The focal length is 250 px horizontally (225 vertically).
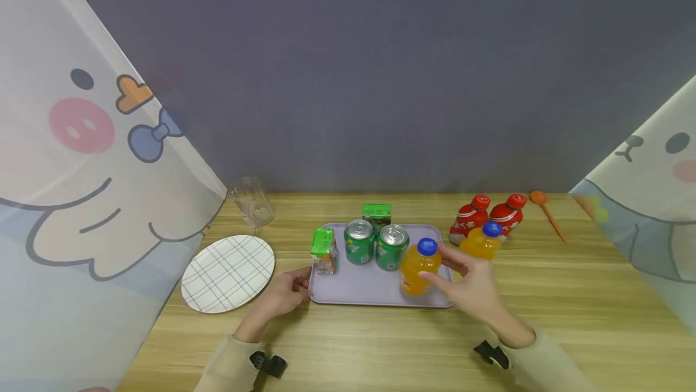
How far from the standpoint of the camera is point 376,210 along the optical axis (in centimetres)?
54.1

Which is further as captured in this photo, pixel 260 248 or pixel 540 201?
pixel 540 201

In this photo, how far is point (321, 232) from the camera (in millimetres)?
502

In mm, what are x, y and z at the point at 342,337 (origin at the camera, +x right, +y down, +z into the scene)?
(-14, 290, 455)

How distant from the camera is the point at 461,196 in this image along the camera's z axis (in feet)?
2.348

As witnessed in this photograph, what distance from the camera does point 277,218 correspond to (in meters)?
0.674

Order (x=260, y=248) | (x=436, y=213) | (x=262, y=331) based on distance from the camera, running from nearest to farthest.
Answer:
(x=262, y=331), (x=260, y=248), (x=436, y=213)

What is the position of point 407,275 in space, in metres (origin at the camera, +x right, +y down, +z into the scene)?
(0.101, 0.154, 0.431)

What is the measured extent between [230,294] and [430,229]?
48.5 cm

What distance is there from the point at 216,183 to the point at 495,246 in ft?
2.272

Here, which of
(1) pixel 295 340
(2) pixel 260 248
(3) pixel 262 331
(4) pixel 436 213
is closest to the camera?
(3) pixel 262 331

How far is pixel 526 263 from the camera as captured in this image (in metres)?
0.551

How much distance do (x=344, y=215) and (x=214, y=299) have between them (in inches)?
14.12

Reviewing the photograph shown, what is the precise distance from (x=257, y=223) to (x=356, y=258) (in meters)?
0.277

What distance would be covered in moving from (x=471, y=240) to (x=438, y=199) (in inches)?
9.93

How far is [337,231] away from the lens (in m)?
0.620

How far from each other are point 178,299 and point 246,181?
311 mm

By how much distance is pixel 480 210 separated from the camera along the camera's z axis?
0.497m

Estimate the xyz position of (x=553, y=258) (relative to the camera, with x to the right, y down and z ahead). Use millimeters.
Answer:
(460, 158, 556)

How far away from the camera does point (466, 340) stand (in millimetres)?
431

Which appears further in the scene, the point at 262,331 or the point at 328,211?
the point at 328,211

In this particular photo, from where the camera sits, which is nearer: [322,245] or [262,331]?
[262,331]

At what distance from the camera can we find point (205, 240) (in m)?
0.623
